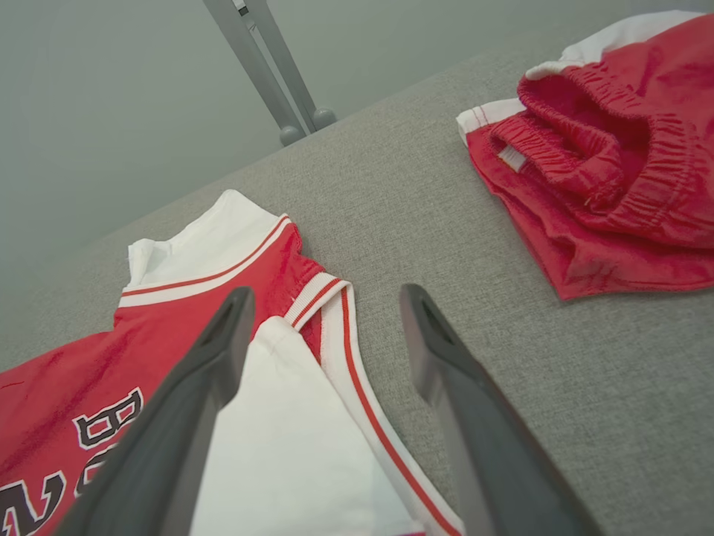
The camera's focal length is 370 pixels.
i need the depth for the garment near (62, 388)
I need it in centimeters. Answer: 23 cm
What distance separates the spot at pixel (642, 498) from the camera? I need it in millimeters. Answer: 137 mm
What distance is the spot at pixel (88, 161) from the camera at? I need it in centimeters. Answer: 63 cm
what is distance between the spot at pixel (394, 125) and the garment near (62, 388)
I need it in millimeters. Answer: 330 mm
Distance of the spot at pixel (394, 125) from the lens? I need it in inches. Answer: 13 in
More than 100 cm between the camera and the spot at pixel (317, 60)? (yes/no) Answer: no
